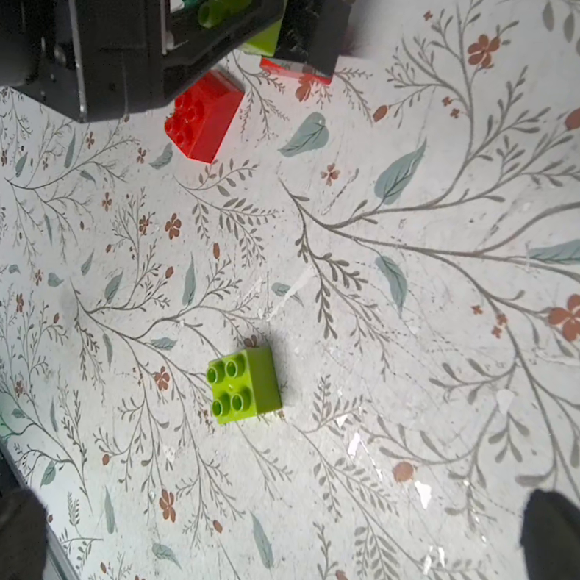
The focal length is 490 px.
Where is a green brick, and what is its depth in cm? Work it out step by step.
Location: (245, 389)
Edge pixels: (211, 392), (276, 376)
Size in the image = sqrt((276 - 211)^2 + (392 - 376)^2) = 67 px
Real size: about 3.7 cm
Distance from the camera = focal length * real size / size in the image = 490 * 3.7 / 67 = 27.1 cm
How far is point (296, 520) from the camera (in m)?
0.253
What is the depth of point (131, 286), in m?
0.367
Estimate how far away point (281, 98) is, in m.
0.284
